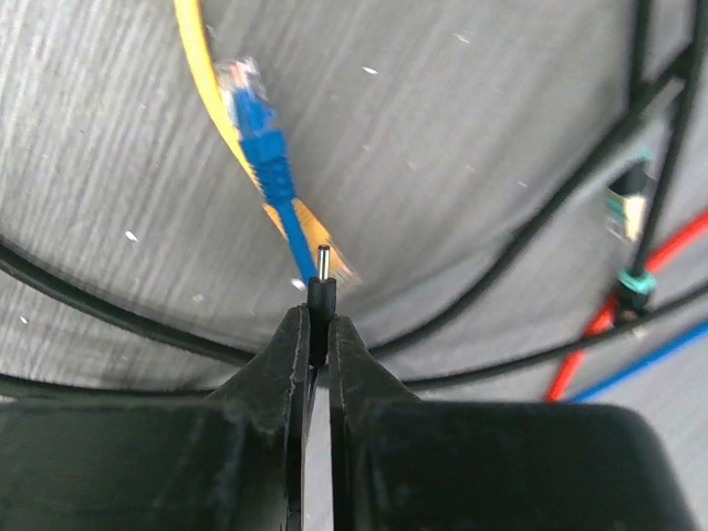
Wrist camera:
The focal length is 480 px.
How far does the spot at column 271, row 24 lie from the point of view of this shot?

138 millimeters

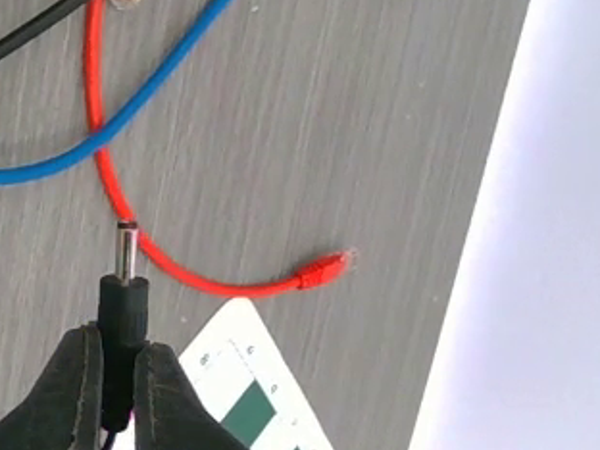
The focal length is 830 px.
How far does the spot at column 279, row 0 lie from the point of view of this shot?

419 millimeters

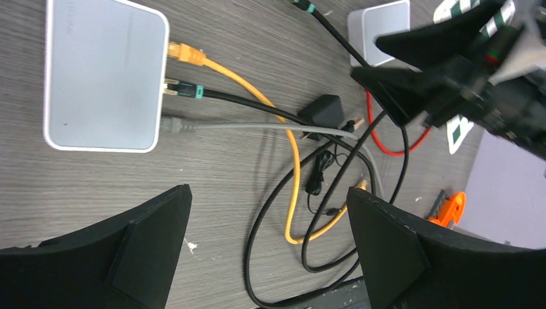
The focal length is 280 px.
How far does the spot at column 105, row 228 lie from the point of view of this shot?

85 millimeters

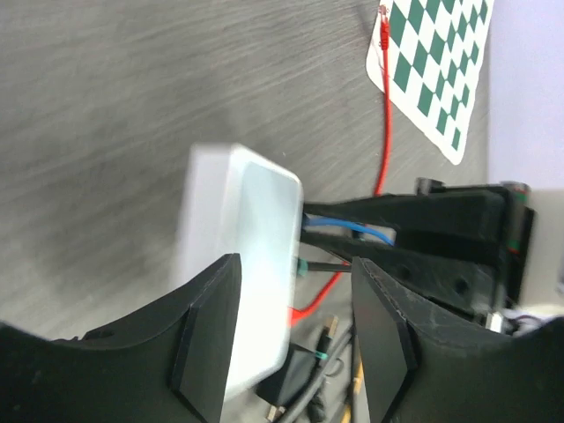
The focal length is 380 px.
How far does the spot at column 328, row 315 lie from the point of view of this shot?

398 millimeters

